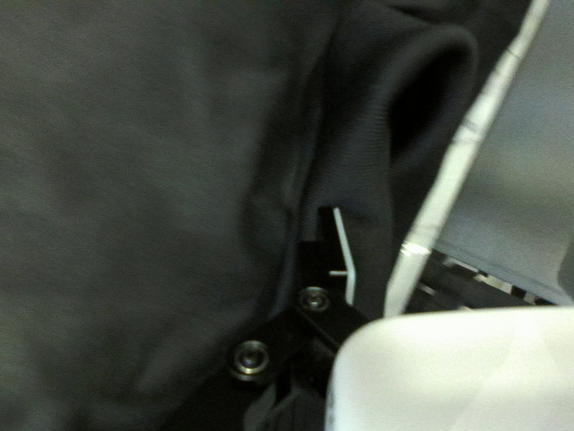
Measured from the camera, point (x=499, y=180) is 28.0 cm away.
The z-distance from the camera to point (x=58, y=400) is 14.4 cm.
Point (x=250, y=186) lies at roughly 17.1 cm from the camera.
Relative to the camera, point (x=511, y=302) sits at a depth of 25.9 cm.
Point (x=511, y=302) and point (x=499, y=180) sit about 7.9 cm from each other.
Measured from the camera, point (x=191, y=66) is 14.4 cm away.
